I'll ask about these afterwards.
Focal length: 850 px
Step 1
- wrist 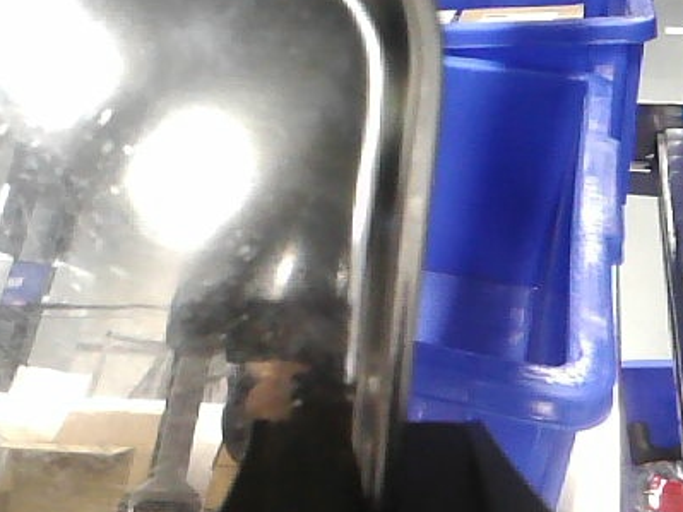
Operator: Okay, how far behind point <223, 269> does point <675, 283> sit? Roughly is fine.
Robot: 520 mm
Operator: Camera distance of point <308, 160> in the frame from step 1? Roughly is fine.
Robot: 144 mm
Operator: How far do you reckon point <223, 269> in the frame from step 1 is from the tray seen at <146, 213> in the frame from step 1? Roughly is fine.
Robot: 19 mm
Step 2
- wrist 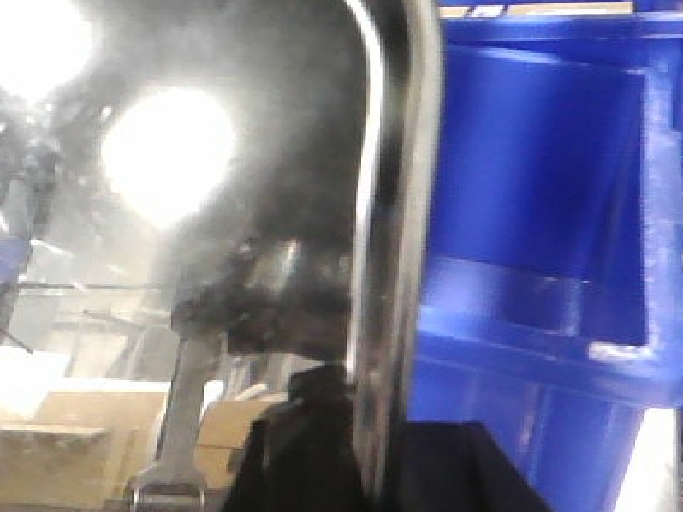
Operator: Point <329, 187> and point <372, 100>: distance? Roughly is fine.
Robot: 17 mm
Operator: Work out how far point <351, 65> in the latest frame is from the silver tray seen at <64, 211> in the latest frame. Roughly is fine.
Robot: 65 mm
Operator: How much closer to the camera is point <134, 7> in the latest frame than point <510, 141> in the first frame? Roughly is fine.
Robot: 455 mm
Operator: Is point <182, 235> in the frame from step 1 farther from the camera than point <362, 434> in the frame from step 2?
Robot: yes
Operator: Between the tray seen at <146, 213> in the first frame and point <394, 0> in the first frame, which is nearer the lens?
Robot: point <394, 0> in the first frame
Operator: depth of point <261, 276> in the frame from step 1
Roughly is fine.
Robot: 148 mm
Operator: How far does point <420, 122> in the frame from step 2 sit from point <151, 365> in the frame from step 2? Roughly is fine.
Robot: 73 mm
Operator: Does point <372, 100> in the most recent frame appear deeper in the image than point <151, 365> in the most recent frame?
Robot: no
